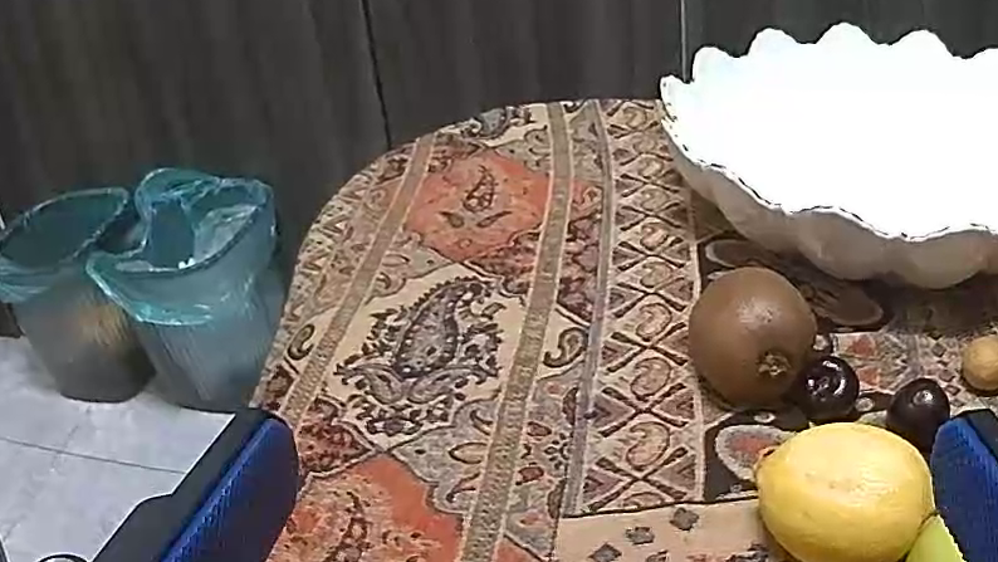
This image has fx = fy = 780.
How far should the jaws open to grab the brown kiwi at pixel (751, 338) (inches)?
It's about 2.2 in across.
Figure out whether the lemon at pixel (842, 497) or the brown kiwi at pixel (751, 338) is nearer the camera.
The lemon sits closer.
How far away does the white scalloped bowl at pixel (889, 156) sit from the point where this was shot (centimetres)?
The camera is 51.4 cm from the white scalloped bowl at pixel (889, 156).
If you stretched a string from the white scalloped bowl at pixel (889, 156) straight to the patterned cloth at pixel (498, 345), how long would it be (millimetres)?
Looks like 302 mm.
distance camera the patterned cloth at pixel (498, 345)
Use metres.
Looks like 0.372 m.
